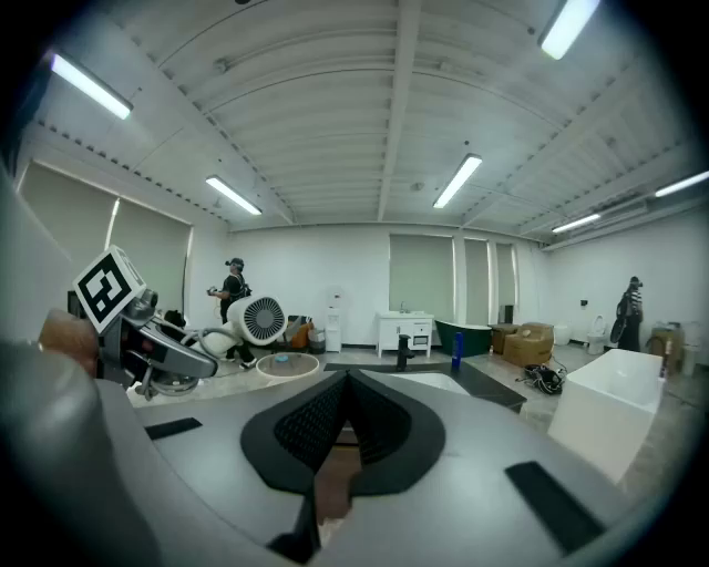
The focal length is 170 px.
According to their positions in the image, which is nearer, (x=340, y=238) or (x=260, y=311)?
(x=260, y=311)

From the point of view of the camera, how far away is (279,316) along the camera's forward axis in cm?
22.8

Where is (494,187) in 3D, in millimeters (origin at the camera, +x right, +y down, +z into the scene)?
(2172, -1514, 1854)

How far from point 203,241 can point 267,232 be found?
1437 millimetres

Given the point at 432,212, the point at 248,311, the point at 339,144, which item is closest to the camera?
the point at 248,311

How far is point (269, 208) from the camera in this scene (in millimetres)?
2926

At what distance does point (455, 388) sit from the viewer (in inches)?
23.09

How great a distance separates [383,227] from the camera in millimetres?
3349

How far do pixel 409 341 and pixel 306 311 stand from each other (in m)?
2.069

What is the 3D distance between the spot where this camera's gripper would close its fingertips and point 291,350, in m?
3.099

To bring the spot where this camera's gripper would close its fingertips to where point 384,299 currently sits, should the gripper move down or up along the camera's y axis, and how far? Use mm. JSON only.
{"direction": "down", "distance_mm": 186}

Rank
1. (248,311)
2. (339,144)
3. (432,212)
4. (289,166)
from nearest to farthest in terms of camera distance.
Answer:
(248,311), (339,144), (289,166), (432,212)

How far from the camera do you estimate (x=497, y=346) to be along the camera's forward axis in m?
2.481

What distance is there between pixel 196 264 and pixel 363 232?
358.3 cm

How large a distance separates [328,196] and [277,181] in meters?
0.861

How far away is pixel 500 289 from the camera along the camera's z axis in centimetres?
313.7

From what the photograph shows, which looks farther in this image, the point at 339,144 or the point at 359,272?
the point at 359,272

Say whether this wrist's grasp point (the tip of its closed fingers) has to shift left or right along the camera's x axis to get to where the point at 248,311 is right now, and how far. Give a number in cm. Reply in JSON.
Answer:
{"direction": "left", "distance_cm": 13.0}

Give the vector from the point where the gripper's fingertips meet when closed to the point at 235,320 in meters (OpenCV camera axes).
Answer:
(-0.154, -0.007, 0.098)

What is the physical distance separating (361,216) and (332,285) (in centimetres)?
148.1

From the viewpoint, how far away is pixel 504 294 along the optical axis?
3.121 meters

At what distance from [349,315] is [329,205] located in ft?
7.012

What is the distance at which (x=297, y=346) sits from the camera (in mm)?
2705

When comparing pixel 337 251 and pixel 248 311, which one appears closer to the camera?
pixel 248 311

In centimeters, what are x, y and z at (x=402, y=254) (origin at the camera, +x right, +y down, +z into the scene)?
(107.1, -69.4, 335.7)

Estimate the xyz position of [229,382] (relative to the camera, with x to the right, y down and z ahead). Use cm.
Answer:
(-144.6, 113.6, 158.8)

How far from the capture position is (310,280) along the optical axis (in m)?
3.360
